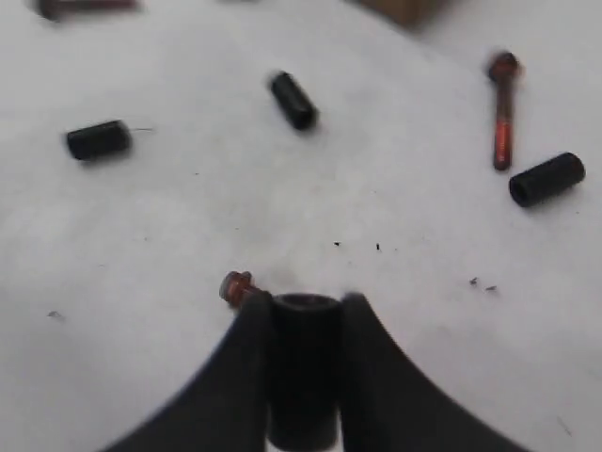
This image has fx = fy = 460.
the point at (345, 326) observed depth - 100 mm
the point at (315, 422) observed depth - 103 mm
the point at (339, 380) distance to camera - 101 mm
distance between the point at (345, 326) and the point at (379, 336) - 8 mm
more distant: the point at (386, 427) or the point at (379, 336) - the point at (379, 336)
